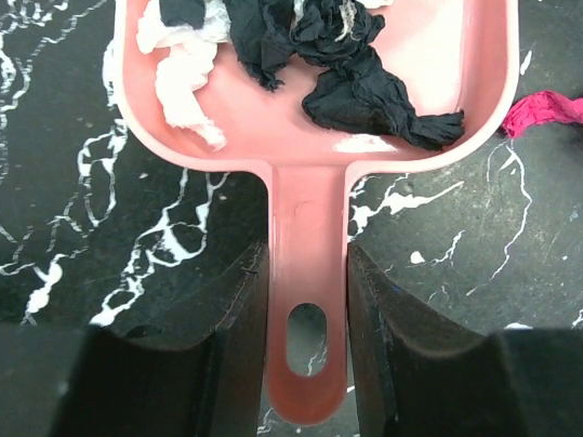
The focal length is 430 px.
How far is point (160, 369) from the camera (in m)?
0.045
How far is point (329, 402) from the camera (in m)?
0.131
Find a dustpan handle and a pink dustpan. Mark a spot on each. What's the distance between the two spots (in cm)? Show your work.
Dustpan handle: pixel (307, 198), depth ≈ 13.9 cm
Pink dustpan: pixel (449, 37), depth ≈ 16.2 cm
Gap across the image ≈ 8.3 cm
Depth gap = 16.2 - 13.9 = 2.3 cm
Distance = √(gap across the image² + depth gap²) = √(8.3² + 2.3²) = 8.6 cm
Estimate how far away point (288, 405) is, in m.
0.131
